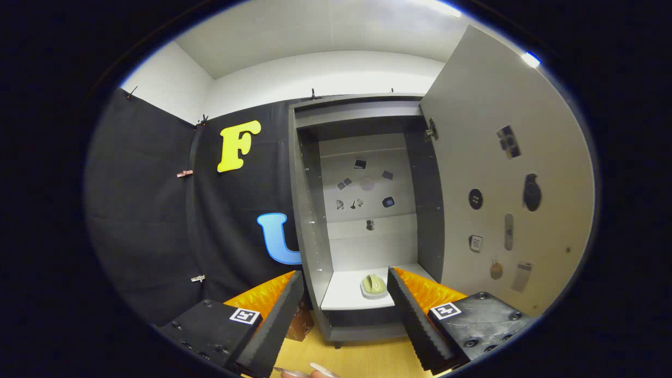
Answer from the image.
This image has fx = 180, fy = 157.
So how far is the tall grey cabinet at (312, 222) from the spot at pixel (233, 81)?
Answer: 129.6 cm
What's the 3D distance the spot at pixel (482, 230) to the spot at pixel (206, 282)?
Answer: 128.5 cm
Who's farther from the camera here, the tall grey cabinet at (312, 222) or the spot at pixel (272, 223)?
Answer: The spot at pixel (272, 223)
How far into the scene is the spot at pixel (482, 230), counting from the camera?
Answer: 20.8 cm
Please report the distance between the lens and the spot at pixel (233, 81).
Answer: 89.0 cm
